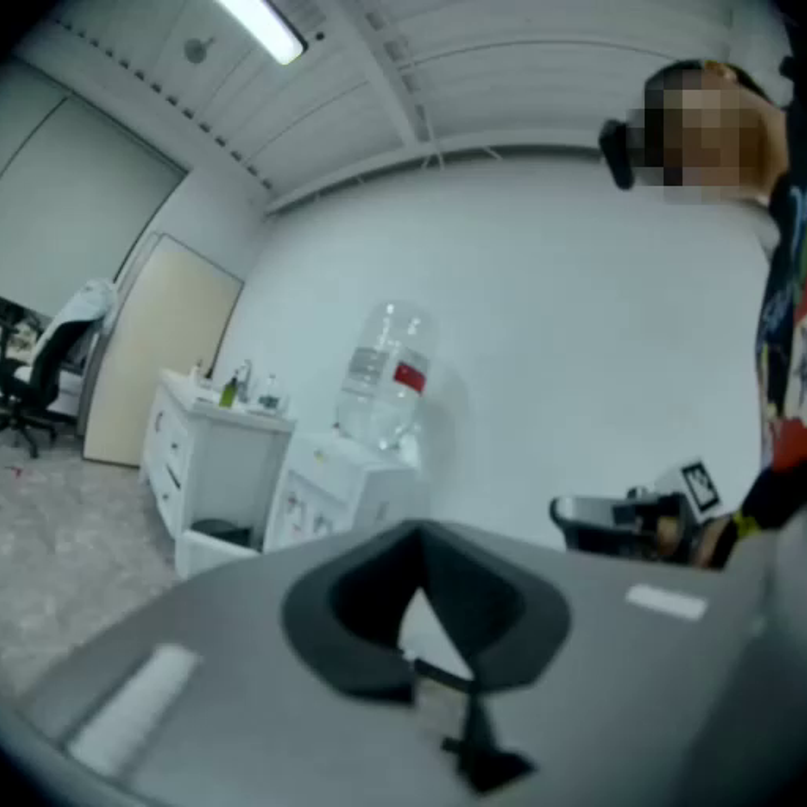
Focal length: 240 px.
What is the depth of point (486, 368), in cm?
82.7
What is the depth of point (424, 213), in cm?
116.4
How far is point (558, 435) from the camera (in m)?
0.69
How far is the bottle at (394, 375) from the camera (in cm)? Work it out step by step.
Real span ≈ 22.5 cm
Edge pixels: (350, 362), (424, 385)
Span in pixels = √((424 − 350)² + (385 − 362)²) = 77 px
Depth = focal length × real span ÷ span in pixels = 240 × 22.5 ÷ 77 = 70.1 cm
